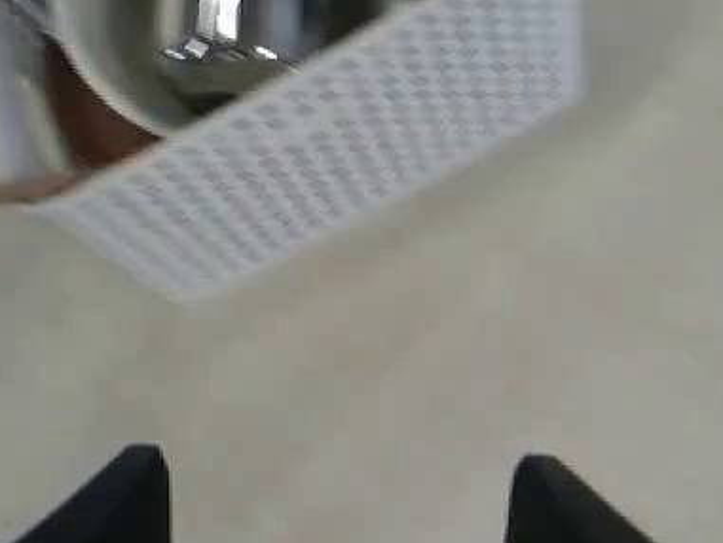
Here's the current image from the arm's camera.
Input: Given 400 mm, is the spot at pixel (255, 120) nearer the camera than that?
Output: yes
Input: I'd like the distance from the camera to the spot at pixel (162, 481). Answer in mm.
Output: 109 mm
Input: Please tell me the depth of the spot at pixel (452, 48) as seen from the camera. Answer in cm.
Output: 31.6 cm
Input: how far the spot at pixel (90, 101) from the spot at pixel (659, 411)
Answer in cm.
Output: 23.4 cm
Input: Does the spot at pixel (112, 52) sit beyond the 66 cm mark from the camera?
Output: no
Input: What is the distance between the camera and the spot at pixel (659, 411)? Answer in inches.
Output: 12.1 in
